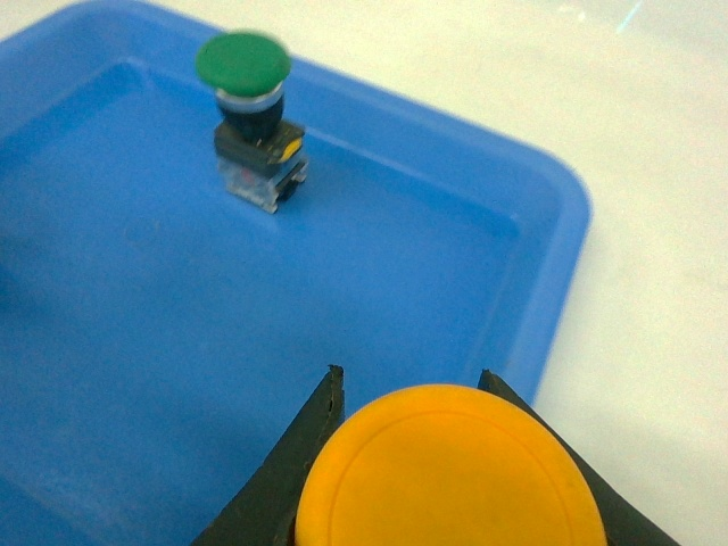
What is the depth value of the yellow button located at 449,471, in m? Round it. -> I'd estimate 0.06 m.
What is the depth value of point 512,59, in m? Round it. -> I'd estimate 0.34 m.
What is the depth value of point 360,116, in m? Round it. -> I'd estimate 0.25 m.
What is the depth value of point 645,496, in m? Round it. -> I'd estimate 0.18 m.
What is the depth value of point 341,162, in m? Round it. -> I'd estimate 0.26 m.
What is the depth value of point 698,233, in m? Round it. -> I'd estimate 0.25 m.
